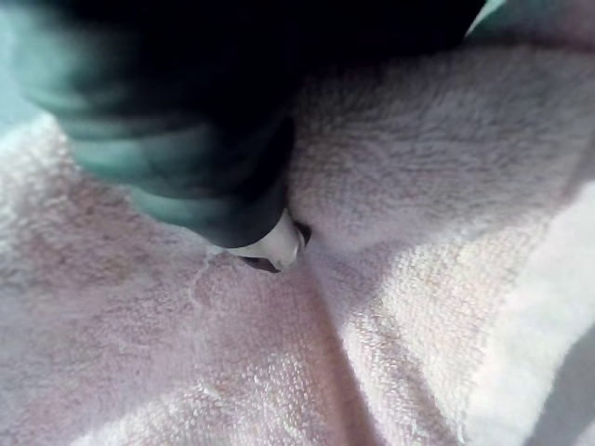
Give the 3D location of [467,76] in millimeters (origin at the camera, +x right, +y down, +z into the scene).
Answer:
(71, -63, 113)

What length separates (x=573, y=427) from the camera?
0.099 metres

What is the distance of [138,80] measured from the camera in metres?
0.052

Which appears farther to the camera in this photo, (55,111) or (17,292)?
(17,292)

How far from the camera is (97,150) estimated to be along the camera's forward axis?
2.74 inches

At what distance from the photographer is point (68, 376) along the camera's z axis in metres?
0.123

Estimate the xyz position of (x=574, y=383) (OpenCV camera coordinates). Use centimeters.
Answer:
(11.2, 6.0, 10.7)

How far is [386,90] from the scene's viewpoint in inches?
4.25

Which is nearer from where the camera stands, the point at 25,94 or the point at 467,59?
the point at 25,94

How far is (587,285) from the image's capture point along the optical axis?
0.356 feet

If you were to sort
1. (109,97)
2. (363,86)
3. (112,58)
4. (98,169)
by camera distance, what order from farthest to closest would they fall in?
(363,86), (98,169), (109,97), (112,58)

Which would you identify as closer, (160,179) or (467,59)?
(160,179)

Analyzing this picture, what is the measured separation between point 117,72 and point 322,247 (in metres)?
0.091

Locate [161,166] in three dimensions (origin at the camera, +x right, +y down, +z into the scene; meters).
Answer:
(-0.033, -0.017, 0.072)

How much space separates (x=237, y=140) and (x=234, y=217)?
0.027 meters

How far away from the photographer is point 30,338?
0.397 ft

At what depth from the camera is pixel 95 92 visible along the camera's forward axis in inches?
1.52

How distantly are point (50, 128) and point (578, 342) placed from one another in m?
0.223

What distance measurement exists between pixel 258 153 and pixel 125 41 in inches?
2.24

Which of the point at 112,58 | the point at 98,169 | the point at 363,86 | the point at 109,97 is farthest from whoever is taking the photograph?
the point at 363,86

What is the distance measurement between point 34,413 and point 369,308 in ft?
0.498

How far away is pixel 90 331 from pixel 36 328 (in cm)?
2.4

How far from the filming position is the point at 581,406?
102 mm
